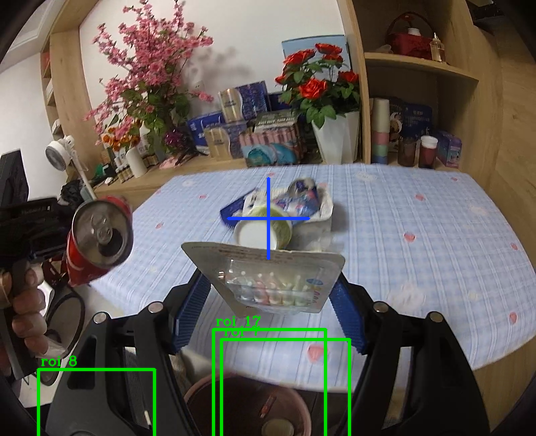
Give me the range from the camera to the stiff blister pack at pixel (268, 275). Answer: 0.093 metres
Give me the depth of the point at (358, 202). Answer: 0.451 metres
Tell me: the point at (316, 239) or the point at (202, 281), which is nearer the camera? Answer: The point at (202, 281)
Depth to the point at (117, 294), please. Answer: 0.347 metres
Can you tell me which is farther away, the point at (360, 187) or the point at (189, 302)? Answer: The point at (360, 187)
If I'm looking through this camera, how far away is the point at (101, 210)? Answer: 0.121 metres
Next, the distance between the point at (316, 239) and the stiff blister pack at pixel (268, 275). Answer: 0.267 metres
